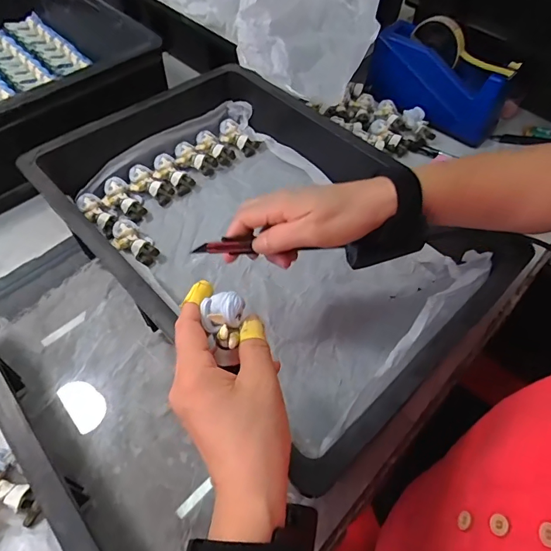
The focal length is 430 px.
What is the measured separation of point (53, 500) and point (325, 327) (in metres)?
0.28

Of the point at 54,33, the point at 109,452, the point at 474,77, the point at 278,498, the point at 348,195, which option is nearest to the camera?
the point at 278,498

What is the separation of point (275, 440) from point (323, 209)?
167 mm

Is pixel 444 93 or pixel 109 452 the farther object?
pixel 444 93

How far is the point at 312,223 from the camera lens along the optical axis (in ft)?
1.06

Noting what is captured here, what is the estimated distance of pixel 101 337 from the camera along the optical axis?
44.1 centimetres

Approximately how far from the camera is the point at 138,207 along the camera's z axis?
0.53m

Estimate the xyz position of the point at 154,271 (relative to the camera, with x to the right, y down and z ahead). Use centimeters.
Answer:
(-14.0, -0.5, 49.2)

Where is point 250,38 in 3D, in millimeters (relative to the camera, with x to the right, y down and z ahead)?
(-34, -318, 570)

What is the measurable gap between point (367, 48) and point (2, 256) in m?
0.55

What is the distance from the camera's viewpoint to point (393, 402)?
1.041 feet

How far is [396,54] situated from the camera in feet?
1.96

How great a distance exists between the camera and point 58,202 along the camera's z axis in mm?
425

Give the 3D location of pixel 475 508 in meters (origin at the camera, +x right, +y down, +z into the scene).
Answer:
(0.128, 0.149, 0.271)

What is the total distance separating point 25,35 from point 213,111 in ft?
1.31

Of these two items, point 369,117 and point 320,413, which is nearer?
point 320,413

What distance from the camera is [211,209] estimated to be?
552 mm

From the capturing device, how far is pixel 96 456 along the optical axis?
0.38m

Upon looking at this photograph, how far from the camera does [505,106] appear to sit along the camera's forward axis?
62.2cm

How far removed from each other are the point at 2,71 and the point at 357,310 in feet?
2.18

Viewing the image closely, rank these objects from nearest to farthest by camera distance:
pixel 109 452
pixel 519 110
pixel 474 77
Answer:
pixel 109 452, pixel 474 77, pixel 519 110

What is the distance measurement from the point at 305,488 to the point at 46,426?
25.3 cm
